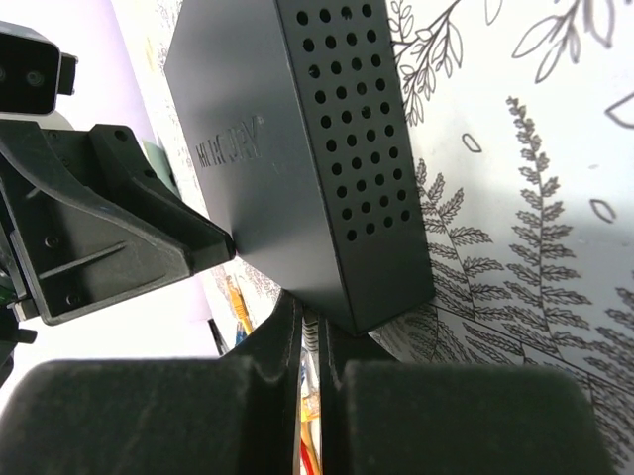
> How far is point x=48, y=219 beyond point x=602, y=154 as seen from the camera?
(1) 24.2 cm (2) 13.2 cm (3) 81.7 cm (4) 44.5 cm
2
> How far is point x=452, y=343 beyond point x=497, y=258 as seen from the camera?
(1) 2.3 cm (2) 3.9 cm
1
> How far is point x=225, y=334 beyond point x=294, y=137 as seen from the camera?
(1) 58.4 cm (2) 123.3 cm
1
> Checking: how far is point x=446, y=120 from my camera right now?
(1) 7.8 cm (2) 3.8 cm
1
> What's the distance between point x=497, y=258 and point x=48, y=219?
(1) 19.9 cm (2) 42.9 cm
1
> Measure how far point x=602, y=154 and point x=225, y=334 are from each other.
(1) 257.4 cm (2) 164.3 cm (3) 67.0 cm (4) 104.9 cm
3
